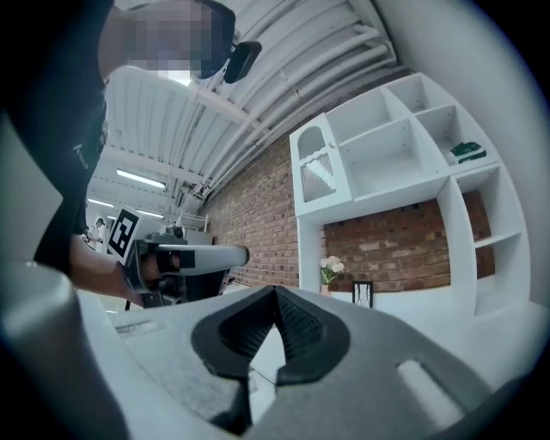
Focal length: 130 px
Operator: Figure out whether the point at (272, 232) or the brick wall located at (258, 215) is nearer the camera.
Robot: The point at (272, 232)
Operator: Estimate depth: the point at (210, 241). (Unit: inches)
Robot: 93.4 inches
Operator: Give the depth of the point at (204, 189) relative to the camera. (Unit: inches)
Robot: 111.4 inches
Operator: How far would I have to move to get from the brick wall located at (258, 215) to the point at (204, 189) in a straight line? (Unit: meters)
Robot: 2.061 meters
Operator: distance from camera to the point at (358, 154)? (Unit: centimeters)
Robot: 64.5 centimeters
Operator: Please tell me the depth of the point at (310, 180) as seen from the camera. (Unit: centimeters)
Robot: 70.3 centimeters
